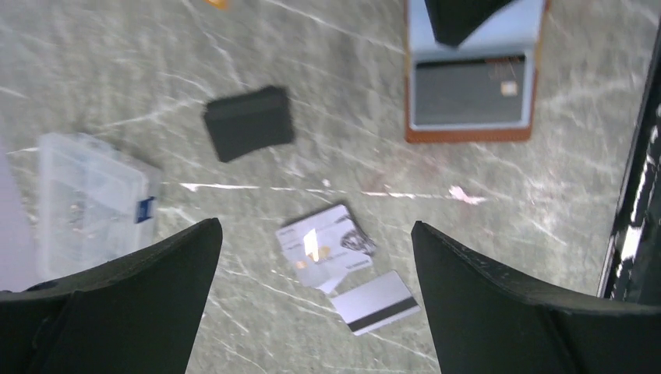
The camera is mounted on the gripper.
Suppose the grey card at pixel (468,93) and the black rectangle switched positions. On which side of the grey card at pixel (468,93) would the black rectangle then be, right or left? Answer: right
If a wiper moved leftward across the whole photo, which would it pass later, the grey card at pixel (468,93) or the black rectangle? Answer: the black rectangle
